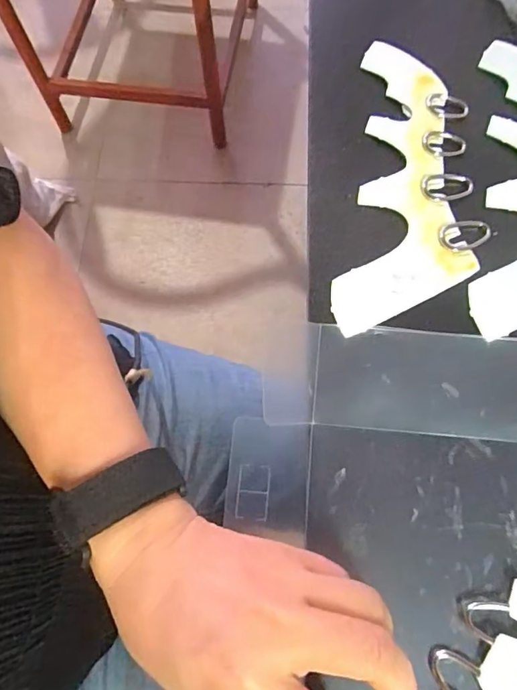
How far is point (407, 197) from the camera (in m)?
0.312
